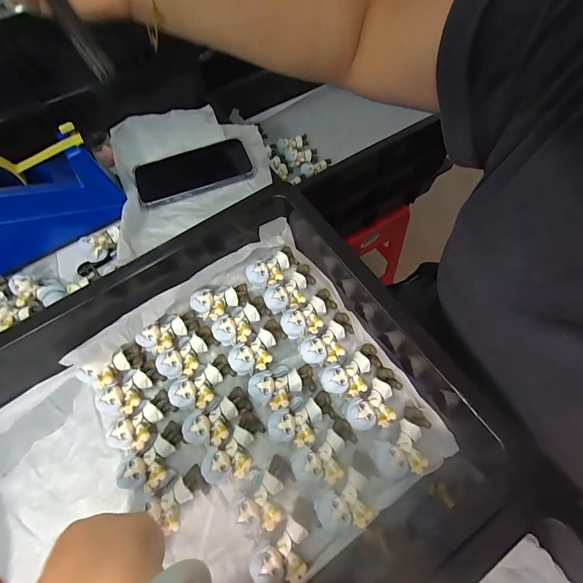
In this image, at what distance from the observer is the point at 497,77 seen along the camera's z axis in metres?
0.210

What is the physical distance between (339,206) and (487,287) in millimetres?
389

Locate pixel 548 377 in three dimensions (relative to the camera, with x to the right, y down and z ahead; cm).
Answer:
(16.8, 5.6, 20.0)

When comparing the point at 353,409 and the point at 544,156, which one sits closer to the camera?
the point at 544,156

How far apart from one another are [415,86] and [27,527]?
565 millimetres

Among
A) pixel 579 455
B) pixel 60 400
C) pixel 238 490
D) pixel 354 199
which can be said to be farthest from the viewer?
pixel 354 199

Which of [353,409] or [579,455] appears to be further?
[353,409]

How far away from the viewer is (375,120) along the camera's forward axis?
2.395ft

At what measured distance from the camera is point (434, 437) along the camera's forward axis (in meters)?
0.275

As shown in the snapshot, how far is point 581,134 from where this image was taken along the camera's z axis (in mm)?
181

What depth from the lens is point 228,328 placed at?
31.5 centimetres

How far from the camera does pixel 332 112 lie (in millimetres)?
696

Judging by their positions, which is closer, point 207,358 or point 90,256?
point 207,358

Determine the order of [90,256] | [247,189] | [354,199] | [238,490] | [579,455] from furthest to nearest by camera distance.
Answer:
[354,199], [247,189], [90,256], [238,490], [579,455]

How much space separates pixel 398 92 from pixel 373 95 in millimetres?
31

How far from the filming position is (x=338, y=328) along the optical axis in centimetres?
31.3

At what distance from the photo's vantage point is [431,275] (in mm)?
439

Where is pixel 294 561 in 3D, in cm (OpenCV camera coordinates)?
(0.2, 20.5, 23.3)

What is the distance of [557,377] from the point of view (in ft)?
0.640

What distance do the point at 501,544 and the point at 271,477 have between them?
0.536 ft

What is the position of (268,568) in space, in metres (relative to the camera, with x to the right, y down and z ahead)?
(-0.017, 0.209, 0.230)

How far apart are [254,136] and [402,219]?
18.67 inches

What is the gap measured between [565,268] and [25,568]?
46.7 cm
